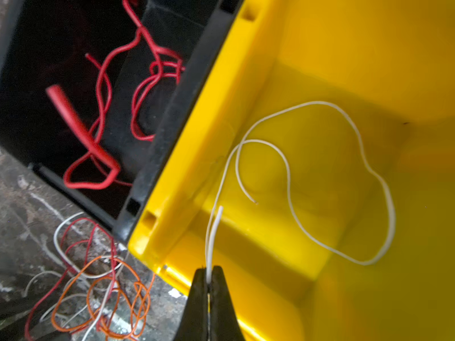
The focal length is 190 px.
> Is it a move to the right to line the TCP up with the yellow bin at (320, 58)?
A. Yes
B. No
A
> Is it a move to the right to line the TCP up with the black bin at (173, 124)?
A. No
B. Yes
A
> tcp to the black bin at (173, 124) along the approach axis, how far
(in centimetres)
1.8 cm
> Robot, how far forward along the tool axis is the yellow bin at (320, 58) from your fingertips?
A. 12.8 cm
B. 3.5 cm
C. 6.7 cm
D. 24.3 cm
C
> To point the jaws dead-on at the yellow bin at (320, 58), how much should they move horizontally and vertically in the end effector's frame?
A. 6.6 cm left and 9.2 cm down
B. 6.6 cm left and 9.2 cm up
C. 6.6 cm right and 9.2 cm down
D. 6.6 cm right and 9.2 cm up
D
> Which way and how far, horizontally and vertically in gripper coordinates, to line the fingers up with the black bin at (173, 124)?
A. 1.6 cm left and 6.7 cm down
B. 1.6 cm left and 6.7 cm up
B
